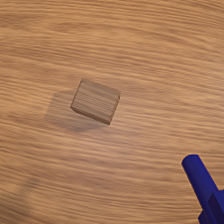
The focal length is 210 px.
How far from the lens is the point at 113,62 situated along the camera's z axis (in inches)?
9.14

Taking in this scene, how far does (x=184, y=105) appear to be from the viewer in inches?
8.87

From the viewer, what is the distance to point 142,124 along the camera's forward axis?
0.223 m

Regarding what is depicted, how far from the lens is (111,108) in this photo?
7.47 inches

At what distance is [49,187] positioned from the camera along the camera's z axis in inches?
8.35

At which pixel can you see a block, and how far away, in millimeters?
(95, 101), 191 millimeters

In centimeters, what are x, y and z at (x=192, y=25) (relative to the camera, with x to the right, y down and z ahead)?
(10.7, -10.9, 24.0)

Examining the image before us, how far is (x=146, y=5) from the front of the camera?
0.800ft

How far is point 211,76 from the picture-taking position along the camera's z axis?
230 millimetres

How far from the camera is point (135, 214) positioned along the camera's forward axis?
0.209 metres

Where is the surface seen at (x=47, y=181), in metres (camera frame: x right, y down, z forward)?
(-0.070, 0.077, 0.213)
